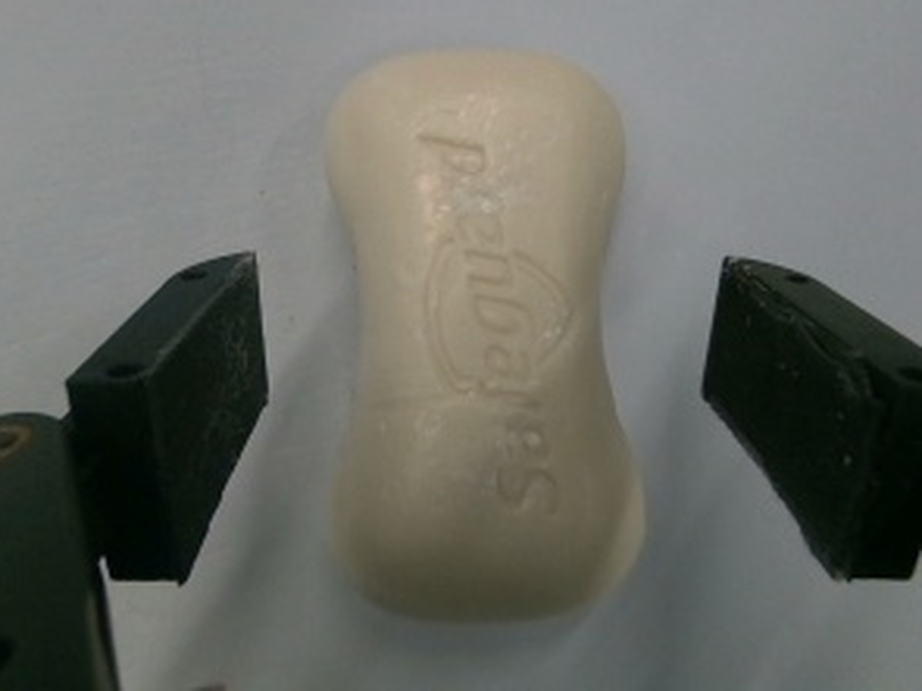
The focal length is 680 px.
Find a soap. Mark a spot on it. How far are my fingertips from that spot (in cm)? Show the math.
Where the fingertips would meet: at (474, 286), depth ~ 10.8 cm
Soap: at (486, 479), depth ~ 9.9 cm
Forward = object depth - fingertip depth = 9.9 - 10.8 = -0.9 cm
Right of the fingertips ~ 0.1 cm
Down from the fingertips ~ 2.9 cm
Straight-line distance = sqrt(forward**2 + right**2 + down**2) = sqrt((-0.9)**2 + 0.1**2 + 2.9**2) = 3.0 cm
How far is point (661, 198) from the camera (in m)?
0.139
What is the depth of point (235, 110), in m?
0.135
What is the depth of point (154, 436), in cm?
7.2
